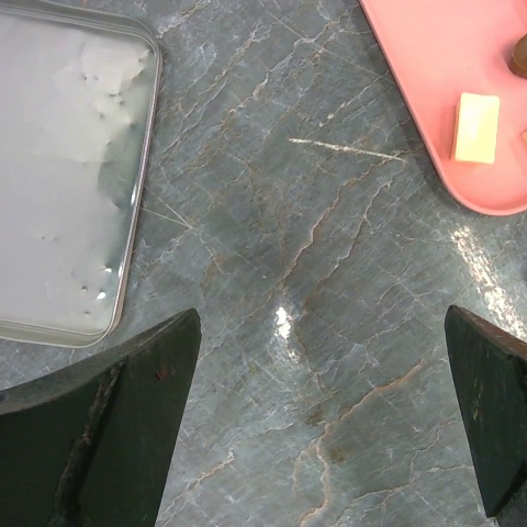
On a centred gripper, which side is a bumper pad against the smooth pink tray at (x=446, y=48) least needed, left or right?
left

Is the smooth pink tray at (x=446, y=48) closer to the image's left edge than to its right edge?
no

